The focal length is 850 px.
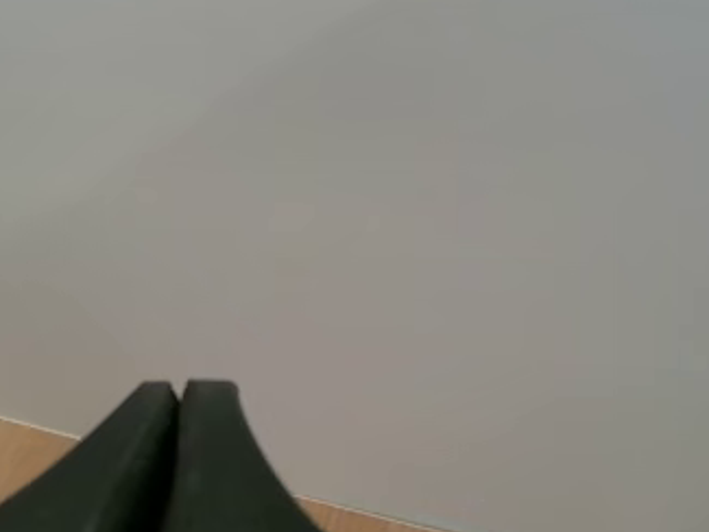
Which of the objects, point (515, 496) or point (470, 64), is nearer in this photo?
point (470, 64)

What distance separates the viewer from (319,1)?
0.33 meters

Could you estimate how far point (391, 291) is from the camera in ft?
1.35

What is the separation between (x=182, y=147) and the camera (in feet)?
1.27

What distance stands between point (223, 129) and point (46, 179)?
4.33 inches

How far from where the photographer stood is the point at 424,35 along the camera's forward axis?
32.9 cm

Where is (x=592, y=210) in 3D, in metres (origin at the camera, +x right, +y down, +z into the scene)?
(0.098, -0.024, 0.359)

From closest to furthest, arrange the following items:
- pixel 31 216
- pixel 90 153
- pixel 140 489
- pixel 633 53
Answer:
pixel 140 489 → pixel 633 53 → pixel 90 153 → pixel 31 216

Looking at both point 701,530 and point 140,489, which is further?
point 701,530

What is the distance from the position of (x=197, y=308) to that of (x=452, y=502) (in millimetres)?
182

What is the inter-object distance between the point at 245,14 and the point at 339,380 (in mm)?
205

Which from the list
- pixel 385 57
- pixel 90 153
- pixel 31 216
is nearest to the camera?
pixel 385 57

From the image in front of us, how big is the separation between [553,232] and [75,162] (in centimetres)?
23.0

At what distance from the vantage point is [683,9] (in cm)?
30.1

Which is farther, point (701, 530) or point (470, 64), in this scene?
point (701, 530)

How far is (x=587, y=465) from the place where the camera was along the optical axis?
1.474 feet

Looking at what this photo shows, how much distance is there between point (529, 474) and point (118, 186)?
0.26 metres

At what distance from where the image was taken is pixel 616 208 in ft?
1.17

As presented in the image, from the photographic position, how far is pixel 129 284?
1.486 ft

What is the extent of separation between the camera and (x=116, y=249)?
0.44 metres

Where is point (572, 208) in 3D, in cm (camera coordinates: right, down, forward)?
(9.0, -2.5, 36.1)

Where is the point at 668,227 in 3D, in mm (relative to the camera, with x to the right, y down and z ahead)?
(127, -16, 356)

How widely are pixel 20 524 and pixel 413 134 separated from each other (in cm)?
30.0
